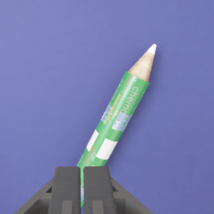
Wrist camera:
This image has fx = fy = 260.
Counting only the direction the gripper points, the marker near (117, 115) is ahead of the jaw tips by 0.077 m.
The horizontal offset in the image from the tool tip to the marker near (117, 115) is 0.024 m to the right.
